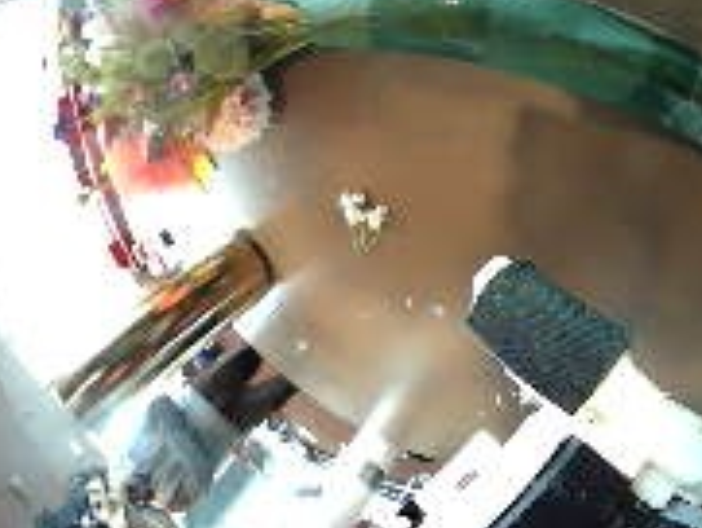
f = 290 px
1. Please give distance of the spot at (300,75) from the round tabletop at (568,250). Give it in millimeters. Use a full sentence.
The spot at (300,75) and the round tabletop at (568,250) sit about 215mm from each other.
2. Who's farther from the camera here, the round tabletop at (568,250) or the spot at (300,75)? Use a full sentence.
In this photo, of the round tabletop at (568,250) and the spot at (300,75), the more distant one is the spot at (300,75).
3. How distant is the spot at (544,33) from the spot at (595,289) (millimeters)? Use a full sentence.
The segment joining the spot at (595,289) and the spot at (544,33) has a length of 143mm.
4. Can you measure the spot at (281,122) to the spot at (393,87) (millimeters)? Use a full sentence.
The direct distance between the spot at (281,122) and the spot at (393,87) works out to 110mm.
